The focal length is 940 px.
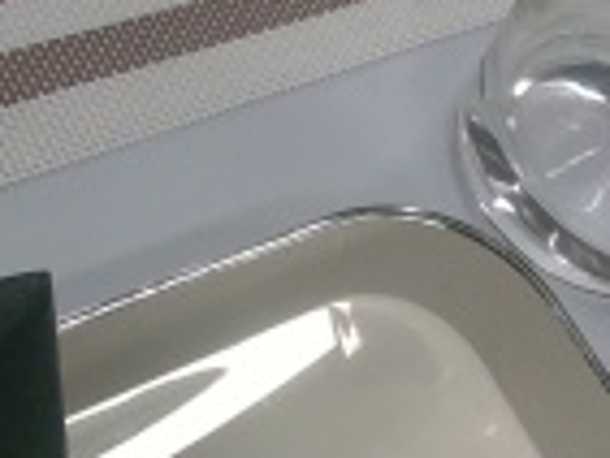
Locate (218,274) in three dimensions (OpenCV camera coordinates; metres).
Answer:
(-0.013, 0.007, 0.145)

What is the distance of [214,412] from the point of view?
15.4 centimetres

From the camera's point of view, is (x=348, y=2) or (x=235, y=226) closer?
(x=235, y=226)

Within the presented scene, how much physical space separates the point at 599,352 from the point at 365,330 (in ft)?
0.17

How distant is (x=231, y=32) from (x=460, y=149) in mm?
53

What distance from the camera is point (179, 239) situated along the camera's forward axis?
0.17 meters

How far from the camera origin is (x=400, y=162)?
191 millimetres

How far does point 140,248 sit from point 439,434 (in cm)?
6.2

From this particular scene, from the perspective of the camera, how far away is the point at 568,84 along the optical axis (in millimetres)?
199

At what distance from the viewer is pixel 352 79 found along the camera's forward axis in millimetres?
197

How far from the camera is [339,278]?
16.2 centimetres

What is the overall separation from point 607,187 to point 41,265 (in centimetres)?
11.5

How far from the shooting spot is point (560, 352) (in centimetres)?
15.6

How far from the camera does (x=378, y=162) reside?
0.621 ft

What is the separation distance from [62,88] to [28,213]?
0.089 feet

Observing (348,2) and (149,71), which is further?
(348,2)

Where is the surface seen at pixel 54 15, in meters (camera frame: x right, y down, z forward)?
(-0.048, -0.041, 0.183)

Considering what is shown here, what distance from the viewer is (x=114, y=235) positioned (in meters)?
0.17

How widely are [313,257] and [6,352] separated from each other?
7.9 cm

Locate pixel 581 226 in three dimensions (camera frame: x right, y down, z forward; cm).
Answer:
(5.6, 0.0, 18.9)
